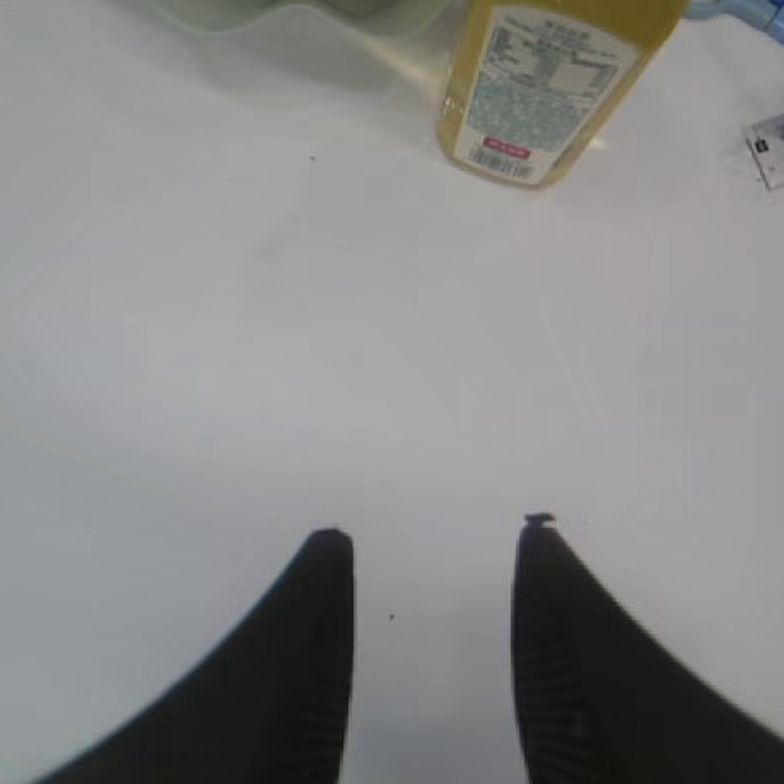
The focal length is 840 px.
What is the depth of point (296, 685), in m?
0.079
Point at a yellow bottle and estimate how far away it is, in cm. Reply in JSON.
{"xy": [549, 58], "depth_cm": 24.6}
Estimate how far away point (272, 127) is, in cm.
34.3
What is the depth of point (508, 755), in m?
0.326
